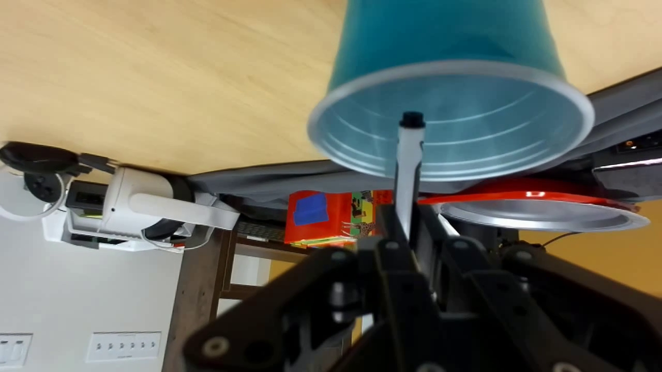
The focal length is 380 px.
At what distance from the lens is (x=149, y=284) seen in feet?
6.01

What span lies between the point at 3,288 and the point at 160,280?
1.927 feet

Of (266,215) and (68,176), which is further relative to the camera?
(266,215)

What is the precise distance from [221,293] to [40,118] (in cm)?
35.7

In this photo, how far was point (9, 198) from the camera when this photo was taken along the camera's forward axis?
1515mm

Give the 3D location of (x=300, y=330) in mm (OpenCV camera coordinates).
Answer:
(-9, 38, 101)

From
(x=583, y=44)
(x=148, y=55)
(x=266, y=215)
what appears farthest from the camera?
(x=266, y=215)

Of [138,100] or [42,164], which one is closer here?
[138,100]

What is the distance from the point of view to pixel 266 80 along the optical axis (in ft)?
1.11

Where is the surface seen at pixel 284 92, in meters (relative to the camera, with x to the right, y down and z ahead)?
(-0.047, -0.089, 0.356)

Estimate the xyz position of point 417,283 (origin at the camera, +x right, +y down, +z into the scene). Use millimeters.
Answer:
(22, 25, 99)

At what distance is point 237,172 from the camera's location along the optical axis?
0.57m

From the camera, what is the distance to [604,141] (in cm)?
35.5

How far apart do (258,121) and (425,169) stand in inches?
10.66

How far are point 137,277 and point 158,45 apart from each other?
1780 mm

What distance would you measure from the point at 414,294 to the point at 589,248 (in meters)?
1.10

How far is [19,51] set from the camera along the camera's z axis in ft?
1.04

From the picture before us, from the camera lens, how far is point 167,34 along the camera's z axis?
11.28 inches

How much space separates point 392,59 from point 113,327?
1998 millimetres

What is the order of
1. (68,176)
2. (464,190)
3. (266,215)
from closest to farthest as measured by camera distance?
(464,190), (68,176), (266,215)

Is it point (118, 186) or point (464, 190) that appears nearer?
point (464, 190)

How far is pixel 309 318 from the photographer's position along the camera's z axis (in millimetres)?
105

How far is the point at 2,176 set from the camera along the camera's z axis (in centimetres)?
151.1
